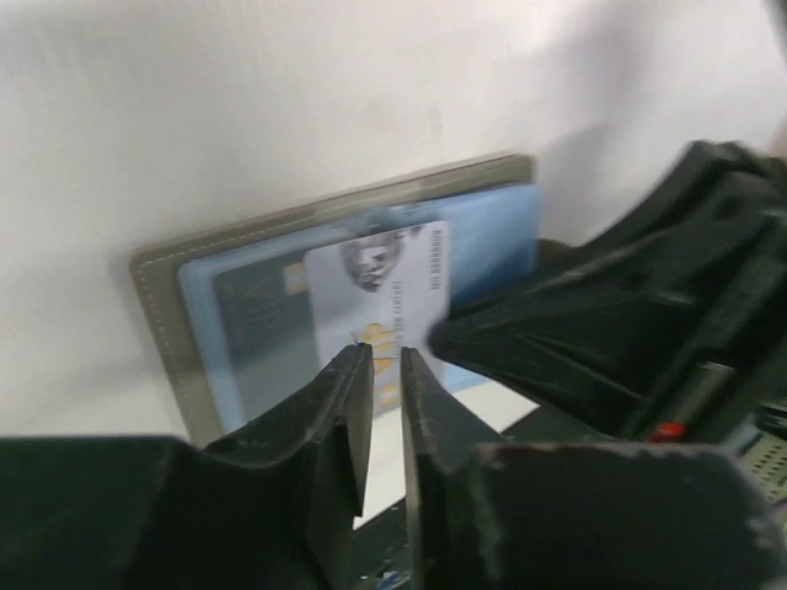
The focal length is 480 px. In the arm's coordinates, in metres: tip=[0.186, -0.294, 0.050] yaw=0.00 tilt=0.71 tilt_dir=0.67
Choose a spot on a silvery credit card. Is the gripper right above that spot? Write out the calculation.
Silvery credit card: pixel (378, 288)
Spot straight below the gripper: (341, 314)
Error right in the image ≈ 0.014 m
Error up in the image ≈ 0.008 m
Image right, in the arm's axes = (cos(yaw), sin(yaw)) = (cos(0.00), sin(0.00)) = (1.000, 0.000)
Image up, in the arm's axes = (-sin(yaw), cos(yaw)) = (0.000, 1.000)
Move = error right · image right + error up · image up = 0.014 · (1.000, 0.000) + 0.008 · (0.000, 1.000) = (0.014, 0.008) m
New position = tip + move = (0.186, -0.294) + (0.014, 0.008) = (0.200, -0.286) m
Distance to move = √(0.014² + 0.008²) = 0.016 m
Lined up (within 0.02 m)? 0.016 < 0.02, so yes
